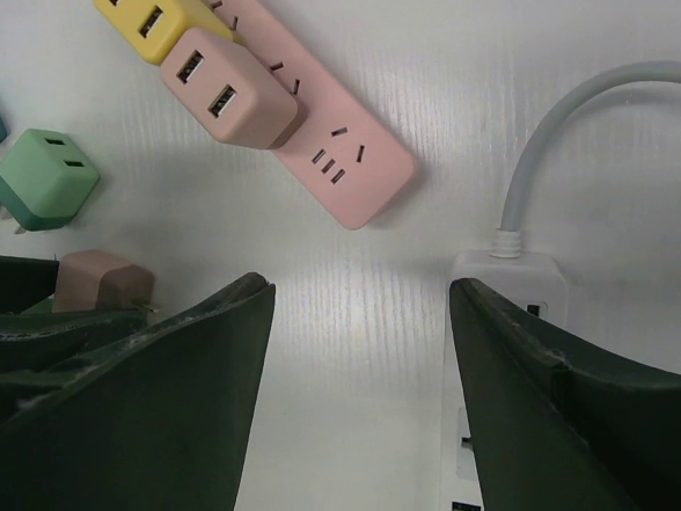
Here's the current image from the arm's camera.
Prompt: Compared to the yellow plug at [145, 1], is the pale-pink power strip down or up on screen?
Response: Down.

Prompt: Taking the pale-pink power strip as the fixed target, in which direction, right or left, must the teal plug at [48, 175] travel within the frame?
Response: Right.

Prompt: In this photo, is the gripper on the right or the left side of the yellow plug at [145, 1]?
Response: Right.

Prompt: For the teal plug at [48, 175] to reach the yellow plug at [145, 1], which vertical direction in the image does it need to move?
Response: Up.

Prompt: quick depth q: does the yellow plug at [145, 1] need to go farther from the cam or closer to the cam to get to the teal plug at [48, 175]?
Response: Farther.

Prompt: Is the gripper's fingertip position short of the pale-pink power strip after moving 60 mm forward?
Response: Yes.

